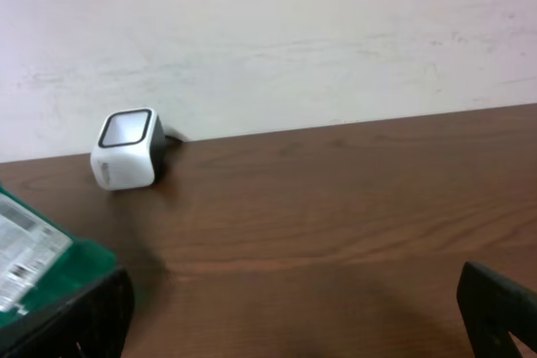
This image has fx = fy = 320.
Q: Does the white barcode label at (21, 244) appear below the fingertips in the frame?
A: No.
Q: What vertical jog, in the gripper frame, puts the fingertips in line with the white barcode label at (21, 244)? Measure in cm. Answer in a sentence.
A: The gripper's vertical error to the white barcode label at (21, 244), expressed in its own frame, is 5.1 centimetres down.
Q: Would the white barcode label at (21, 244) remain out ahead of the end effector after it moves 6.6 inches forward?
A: no
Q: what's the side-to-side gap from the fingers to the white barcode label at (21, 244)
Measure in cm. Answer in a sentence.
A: The lateral offset of the white barcode label at (21, 244) from the gripper fingertips is 17.0 centimetres to the left.
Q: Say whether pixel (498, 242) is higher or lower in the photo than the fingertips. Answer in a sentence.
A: In the photo, pixel (498, 242) appears higher than the fingertips.
